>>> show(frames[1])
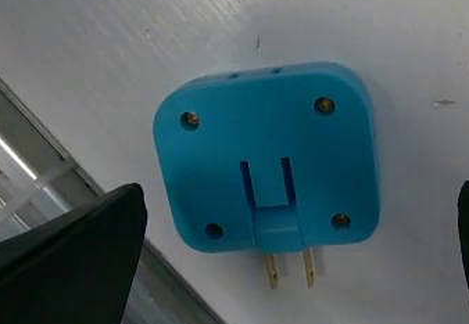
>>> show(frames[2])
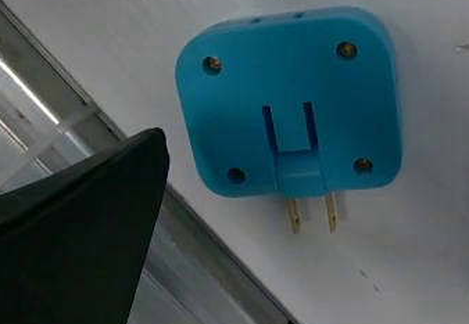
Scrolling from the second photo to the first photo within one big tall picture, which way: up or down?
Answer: up
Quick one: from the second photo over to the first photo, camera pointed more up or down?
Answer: up
